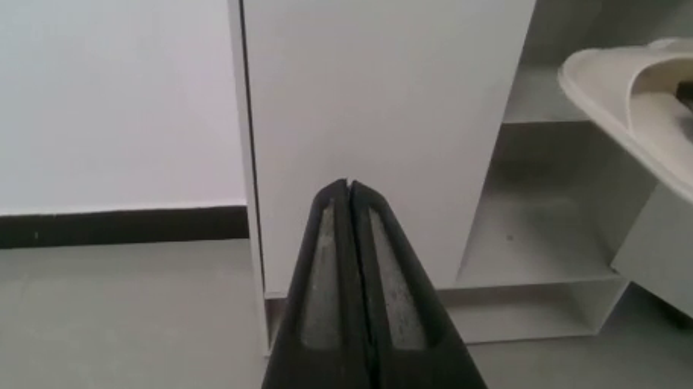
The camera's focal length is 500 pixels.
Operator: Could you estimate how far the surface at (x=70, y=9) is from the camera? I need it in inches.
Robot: approximately 22.4in
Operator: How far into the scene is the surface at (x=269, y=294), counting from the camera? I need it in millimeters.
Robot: approximately 545mm
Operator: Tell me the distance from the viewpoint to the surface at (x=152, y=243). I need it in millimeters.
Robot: approximately 757mm
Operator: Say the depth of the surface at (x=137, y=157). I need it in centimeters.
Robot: approximately 68.4cm
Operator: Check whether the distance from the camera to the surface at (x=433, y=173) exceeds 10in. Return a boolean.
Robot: true
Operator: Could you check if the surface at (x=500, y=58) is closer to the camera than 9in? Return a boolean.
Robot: false
